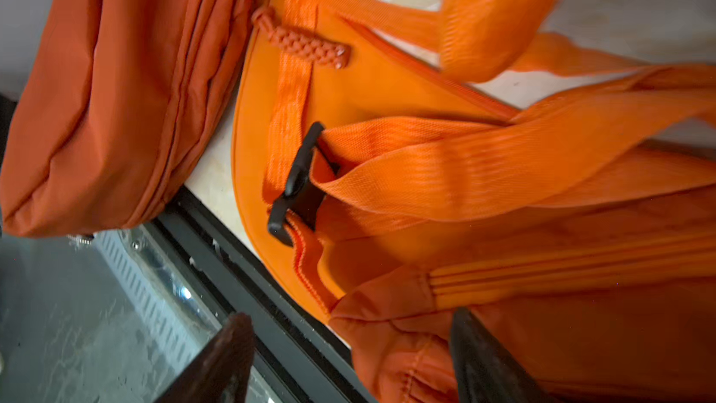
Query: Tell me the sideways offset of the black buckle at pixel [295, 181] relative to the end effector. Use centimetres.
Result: To be in line with the black buckle at pixel [295, 181], the fingertips should slide 3 centimetres left.
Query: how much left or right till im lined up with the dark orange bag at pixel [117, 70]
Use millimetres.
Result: To line the gripper up with the dark orange bag at pixel [117, 70], it needs to move 156 millimetres left.
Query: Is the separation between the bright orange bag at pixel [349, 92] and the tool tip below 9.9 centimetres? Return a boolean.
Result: false
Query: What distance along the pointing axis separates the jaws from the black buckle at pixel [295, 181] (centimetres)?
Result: The fingertips would come level with the black buckle at pixel [295, 181] after a forward move of 8 centimetres.
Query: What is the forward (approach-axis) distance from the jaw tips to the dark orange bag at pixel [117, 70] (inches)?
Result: Moving straight along its axis, the tool tip reaches the level of the dark orange bag at pixel [117, 70] after 5 inches.
